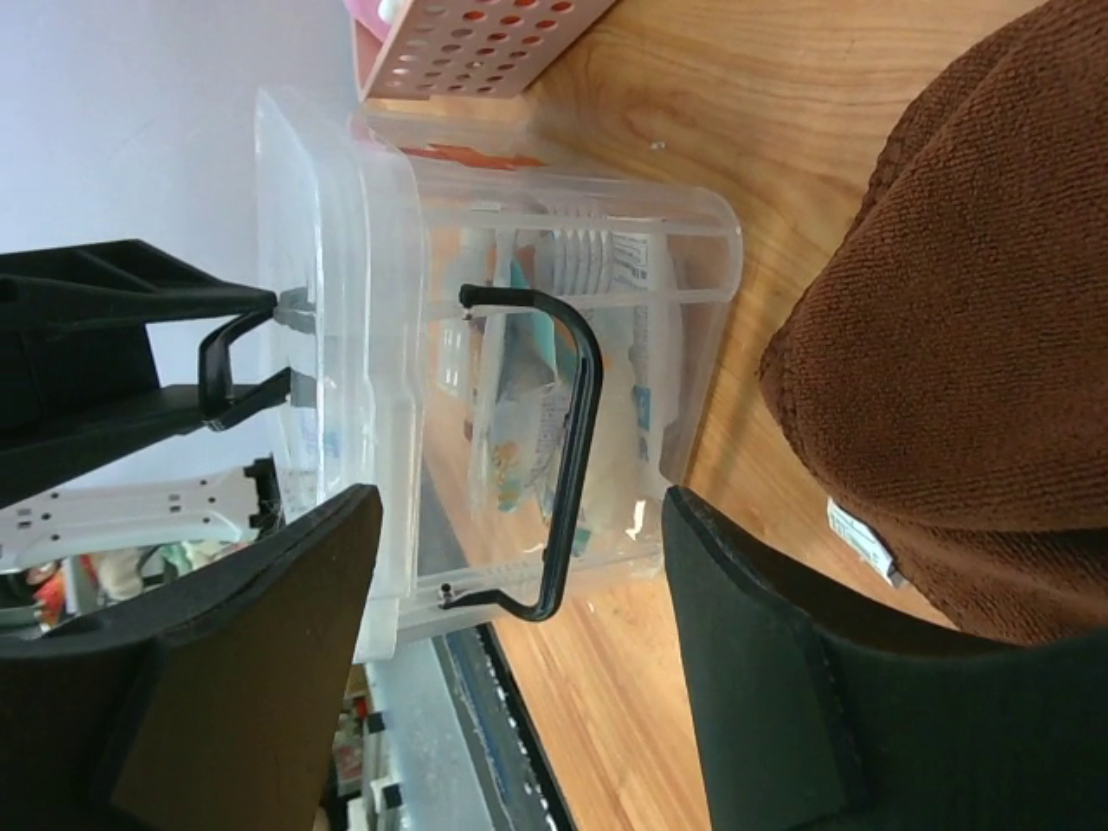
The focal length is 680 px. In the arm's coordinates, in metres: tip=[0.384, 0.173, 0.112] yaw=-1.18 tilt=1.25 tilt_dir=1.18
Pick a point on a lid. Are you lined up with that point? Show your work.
Lid: at (343, 333)
Where the gripper would land, going straight down: (838, 460)
Offset right in the image ≈ -0.040 m
Offset up in the image ≈ 0.036 m
Image right, in the arm's axes = (cos(yaw), sin(yaw)) = (cos(-1.18), sin(-1.18)) = (0.381, -0.925)
Image up, in the arm's axes = (-sin(yaw), cos(yaw)) = (0.925, 0.381)
Move = offset right · image right + offset up · image up = -0.040 · (0.381, -0.925) + 0.036 · (0.925, 0.381) = (0.018, 0.051) m
New position = tip + move = (0.384, 0.173) + (0.018, 0.051) = (0.402, 0.224) m
Distance to move = √(0.018² + 0.051²) = 0.054 m
Lined up (within 0.02 m)? 0.054 ≥ 0.02, so no
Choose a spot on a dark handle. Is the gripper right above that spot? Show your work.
Dark handle: at (475, 295)
Where the gripper would land, going straight down: (838, 460)
Offset right in the image ≈ -0.035 m
Offset up in the image ≈ 0.046 m
Image right, in the arm's axes = (cos(yaw), sin(yaw)) = (cos(-1.18), sin(-1.18)) = (0.381, -0.925)
Image up, in the arm's axes = (-sin(yaw), cos(yaw)) = (0.925, 0.381)
Move = offset right · image right + offset up · image up = -0.035 · (0.381, -0.925) + 0.046 · (0.925, 0.381) = (0.029, 0.050) m
New position = tip + move = (0.384, 0.173) + (0.029, 0.050) = (0.413, 0.223) m
Distance to move = √(0.029² + 0.050²) = 0.058 m
Lined up (within 0.02 m)? 0.058 ≥ 0.02, so no
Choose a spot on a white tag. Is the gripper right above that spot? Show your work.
White tag: at (852, 528)
Where the gripper would land, going straight down: (838, 460)
Offset right in the image ≈ 0.015 m
Offset up in the image ≈ -0.015 m
Image right, in the arm's axes = (cos(yaw), sin(yaw)) = (cos(-1.18), sin(-1.18)) = (0.381, -0.925)
Image up, in the arm's axes = (-sin(yaw), cos(yaw)) = (0.925, 0.381)
Move = offset right · image right + offset up · image up = 0.015 · (0.381, -0.925) + (-0.015) · (0.925, 0.381) = (-0.008, -0.020) m
New position = tip + move = (0.384, 0.173) + (-0.008, -0.020) = (0.376, 0.153) m
Distance to move = √((-0.008)² + (-0.020)²) = 0.022 m
Lined up (within 0.02 m)? 0.022 ≥ 0.02, so no
